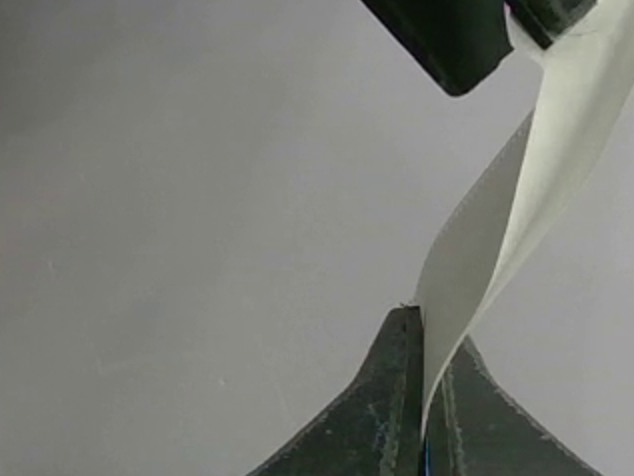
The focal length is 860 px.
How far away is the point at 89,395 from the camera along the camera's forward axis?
71.7cm

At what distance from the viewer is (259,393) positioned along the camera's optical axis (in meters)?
0.689

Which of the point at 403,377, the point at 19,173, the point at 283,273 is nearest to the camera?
the point at 403,377

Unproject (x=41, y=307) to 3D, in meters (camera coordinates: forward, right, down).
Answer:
(0.727, -0.217, 0.055)

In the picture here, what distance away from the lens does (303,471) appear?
0.270ft

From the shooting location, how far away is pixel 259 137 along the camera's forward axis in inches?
27.33

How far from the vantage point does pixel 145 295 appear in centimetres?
71.0

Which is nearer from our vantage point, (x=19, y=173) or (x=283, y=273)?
(x=283, y=273)

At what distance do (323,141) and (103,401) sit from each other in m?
0.270

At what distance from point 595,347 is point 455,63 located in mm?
547

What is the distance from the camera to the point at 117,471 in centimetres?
71.0

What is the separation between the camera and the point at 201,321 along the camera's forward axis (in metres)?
0.700

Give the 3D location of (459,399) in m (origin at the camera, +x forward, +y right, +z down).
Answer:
(0.100, 0.017, 0.019)

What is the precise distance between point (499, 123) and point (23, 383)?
0.431 metres

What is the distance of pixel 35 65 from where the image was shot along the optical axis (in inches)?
28.89

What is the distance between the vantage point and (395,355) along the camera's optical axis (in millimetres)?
118

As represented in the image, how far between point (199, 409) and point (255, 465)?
62 millimetres

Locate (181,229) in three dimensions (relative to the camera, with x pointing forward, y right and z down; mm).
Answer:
(705, -104, -7)

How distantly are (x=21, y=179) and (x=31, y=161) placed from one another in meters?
0.017

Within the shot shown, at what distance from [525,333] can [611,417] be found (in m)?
0.090

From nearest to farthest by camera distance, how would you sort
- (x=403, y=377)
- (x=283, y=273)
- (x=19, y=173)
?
(x=403, y=377)
(x=283, y=273)
(x=19, y=173)

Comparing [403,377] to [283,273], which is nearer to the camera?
[403,377]
